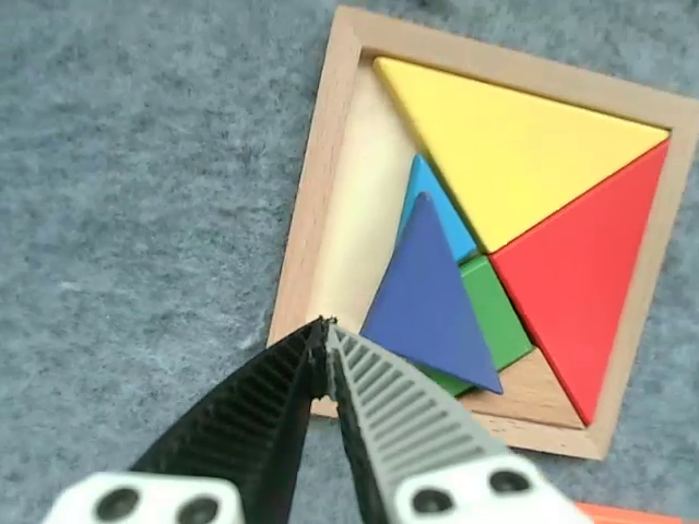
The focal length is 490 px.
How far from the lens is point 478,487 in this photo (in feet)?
0.23

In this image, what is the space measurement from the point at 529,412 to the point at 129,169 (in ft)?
0.49

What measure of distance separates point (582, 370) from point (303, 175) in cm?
11.0

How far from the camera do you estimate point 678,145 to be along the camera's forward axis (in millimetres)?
157

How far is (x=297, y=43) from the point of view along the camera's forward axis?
0.15m

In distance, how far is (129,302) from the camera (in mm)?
155

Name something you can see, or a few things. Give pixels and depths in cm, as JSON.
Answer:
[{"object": "yellow triangle", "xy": [514, 152], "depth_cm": 15.2}, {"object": "light blue triangle", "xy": [440, 206], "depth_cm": 15.2}, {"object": "red triangle", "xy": [579, 283], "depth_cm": 15.9}, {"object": "square wooden tray", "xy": [317, 186], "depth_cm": 14.8}, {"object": "green square", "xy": [498, 323], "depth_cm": 15.8}, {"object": "dark blue triangle", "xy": [427, 296], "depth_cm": 15.1}]

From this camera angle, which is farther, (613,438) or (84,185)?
(613,438)

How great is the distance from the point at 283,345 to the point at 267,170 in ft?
0.20

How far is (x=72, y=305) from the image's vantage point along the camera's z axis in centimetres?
15.3

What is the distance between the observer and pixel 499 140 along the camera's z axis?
0.495 ft

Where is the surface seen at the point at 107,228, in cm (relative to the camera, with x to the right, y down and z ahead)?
(-7.4, -1.1, 15.1)

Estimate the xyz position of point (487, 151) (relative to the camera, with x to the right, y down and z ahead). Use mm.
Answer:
(42, -34, 151)

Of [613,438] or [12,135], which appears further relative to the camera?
[613,438]

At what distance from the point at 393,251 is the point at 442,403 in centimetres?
7.0

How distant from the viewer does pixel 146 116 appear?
0.488ft

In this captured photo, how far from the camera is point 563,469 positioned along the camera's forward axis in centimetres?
17.7
